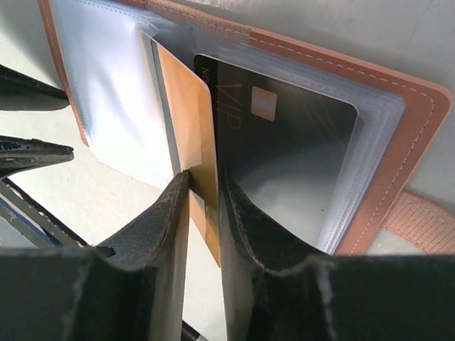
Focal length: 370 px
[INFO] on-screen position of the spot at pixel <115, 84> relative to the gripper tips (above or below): Above
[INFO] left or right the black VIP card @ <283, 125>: Right
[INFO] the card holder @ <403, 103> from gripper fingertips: 7.9 cm
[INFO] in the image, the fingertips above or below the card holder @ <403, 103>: Below
